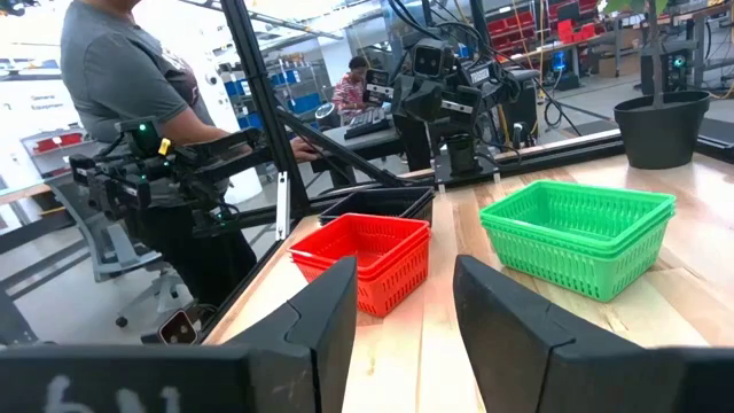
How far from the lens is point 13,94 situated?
9.692ft

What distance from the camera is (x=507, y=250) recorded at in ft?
1.341

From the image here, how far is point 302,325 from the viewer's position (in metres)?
0.065

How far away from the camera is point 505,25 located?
4099mm

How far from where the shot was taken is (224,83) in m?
3.600

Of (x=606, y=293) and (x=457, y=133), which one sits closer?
(x=606, y=293)

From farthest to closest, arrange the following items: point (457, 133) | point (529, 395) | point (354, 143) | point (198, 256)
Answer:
point (354, 143), point (198, 256), point (457, 133), point (529, 395)

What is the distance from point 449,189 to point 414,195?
0.123 m

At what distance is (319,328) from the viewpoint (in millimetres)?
65

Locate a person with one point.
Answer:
[115,69]

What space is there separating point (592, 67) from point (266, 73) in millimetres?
4455

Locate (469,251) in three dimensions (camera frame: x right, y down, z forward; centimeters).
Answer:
(13.0, 5.6, 48.6)

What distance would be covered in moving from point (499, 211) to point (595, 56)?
14.951 ft

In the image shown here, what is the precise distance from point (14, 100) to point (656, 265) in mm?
4177

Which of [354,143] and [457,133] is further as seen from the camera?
[354,143]

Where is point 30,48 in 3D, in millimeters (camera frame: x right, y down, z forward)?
(-2798, -1315, 3028)

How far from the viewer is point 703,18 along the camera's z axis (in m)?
3.300

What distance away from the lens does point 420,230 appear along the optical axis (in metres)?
0.437
